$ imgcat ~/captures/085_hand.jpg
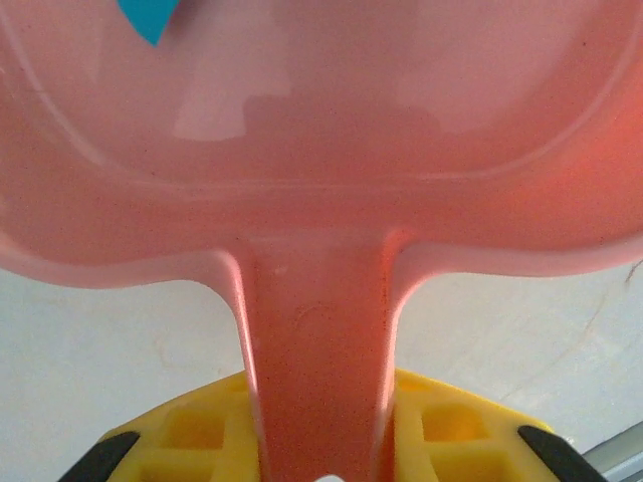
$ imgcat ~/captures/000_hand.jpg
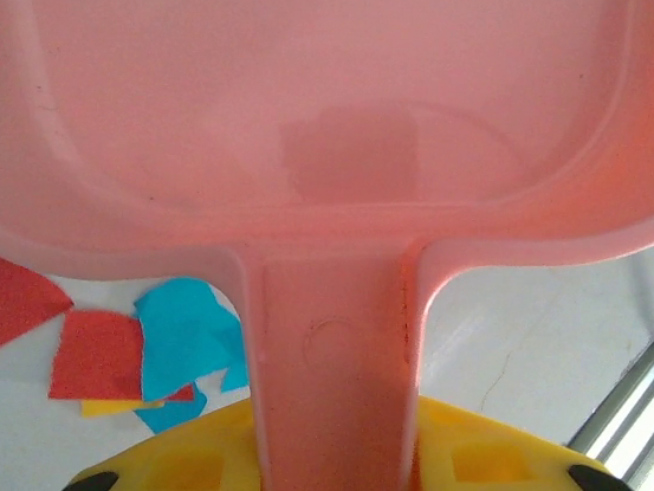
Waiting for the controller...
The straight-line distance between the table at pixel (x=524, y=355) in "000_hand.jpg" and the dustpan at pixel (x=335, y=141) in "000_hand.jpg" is 31 centimetres.
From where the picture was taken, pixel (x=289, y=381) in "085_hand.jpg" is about 7 centimetres away.
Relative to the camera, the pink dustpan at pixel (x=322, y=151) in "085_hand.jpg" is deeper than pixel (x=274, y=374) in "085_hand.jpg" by 2 centimetres.
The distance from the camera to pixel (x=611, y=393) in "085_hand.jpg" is 14 centimetres.
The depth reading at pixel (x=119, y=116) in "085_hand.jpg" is 9 centimetres.
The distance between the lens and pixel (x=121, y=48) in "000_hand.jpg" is 9 centimetres.
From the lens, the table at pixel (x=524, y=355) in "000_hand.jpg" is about 35 centimetres away.
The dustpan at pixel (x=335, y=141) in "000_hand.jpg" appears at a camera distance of 9 centimetres.
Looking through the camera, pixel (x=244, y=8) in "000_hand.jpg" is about 9 centimetres away.
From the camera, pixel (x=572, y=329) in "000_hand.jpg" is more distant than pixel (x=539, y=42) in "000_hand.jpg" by 28 centimetres.
